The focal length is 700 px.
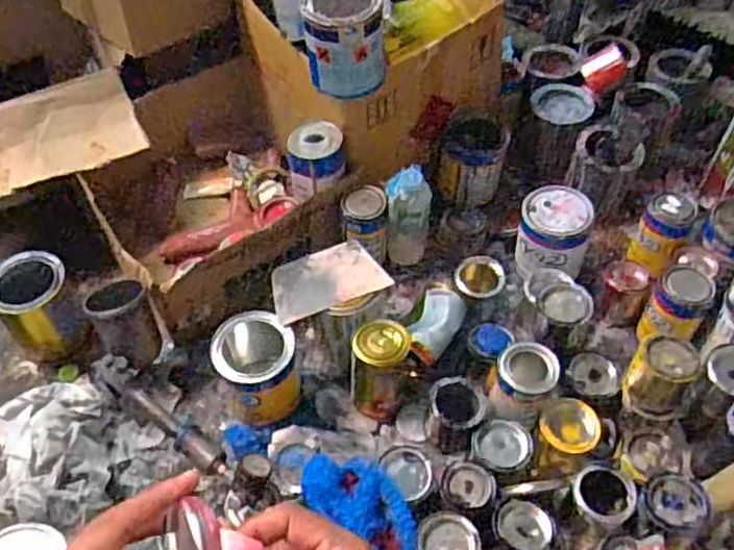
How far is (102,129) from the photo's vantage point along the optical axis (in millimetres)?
1086

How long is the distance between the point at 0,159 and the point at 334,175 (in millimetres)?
498

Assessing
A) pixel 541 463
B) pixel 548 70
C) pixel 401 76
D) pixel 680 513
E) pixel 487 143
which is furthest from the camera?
pixel 548 70

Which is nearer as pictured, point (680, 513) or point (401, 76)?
point (680, 513)

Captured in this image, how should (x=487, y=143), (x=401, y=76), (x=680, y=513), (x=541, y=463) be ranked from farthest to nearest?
(x=487, y=143) → (x=401, y=76) → (x=541, y=463) → (x=680, y=513)

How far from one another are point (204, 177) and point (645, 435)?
82.9 cm

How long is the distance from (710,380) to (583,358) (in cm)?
15.3

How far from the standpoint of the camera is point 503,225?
3.708 ft

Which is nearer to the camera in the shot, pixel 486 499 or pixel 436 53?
pixel 486 499

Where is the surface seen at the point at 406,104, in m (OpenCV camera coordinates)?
(0.059, -0.258, 1.056)

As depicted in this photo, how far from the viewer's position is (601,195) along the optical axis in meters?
1.10

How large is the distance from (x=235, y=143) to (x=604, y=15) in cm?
73.0

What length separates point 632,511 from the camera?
0.81 meters

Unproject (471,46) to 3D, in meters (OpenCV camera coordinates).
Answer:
(0.162, -0.354, 1.082)

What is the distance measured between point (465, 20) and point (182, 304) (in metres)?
0.60

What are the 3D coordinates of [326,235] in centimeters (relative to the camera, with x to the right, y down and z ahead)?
(-6.1, -5.9, 105.5)

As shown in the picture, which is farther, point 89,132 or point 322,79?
point 89,132

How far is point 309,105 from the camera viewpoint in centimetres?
105.9

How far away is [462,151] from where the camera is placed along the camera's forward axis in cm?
112.7

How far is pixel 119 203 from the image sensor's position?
3.860 feet

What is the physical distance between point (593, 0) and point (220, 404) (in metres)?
1.00

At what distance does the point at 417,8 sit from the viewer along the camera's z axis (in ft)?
3.56

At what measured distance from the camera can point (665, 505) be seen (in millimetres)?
793
